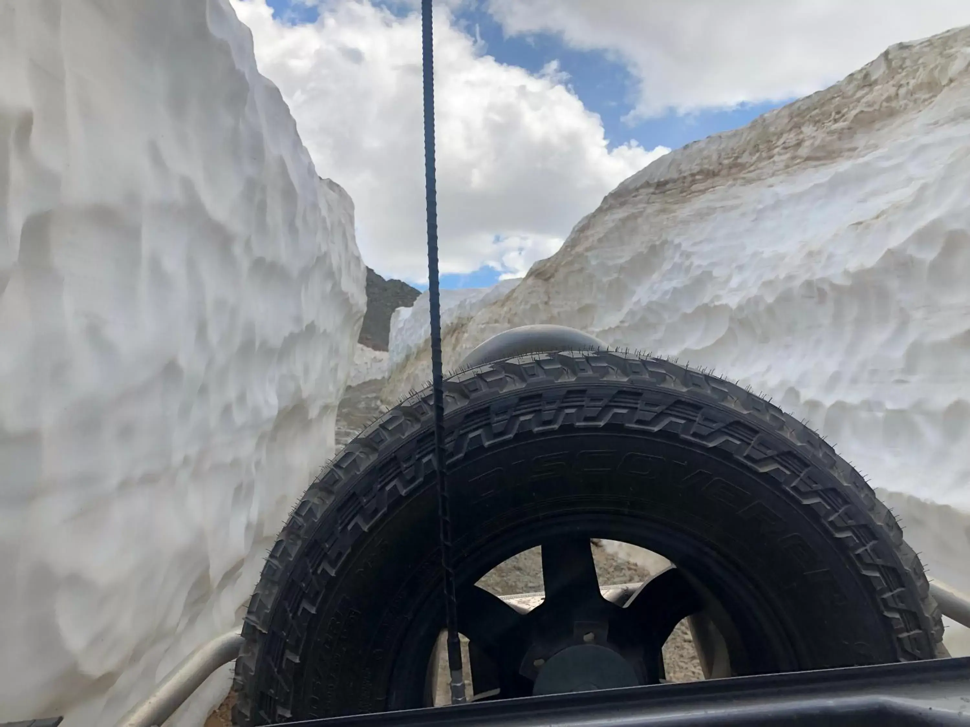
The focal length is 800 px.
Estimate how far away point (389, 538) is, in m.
0.823
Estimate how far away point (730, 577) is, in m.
0.856
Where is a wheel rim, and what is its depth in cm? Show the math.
Position in the image: (591, 615)
Edge pixels: (404, 638), (762, 597)
Apparent size = √((762 − 404)² + (638 − 597)²) = 360 px
Real size ≈ 41.0 cm
Depth = focal length × real size / apparent size = 800 × 41.0 / 360 = 91.1 cm
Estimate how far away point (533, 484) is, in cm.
84.9
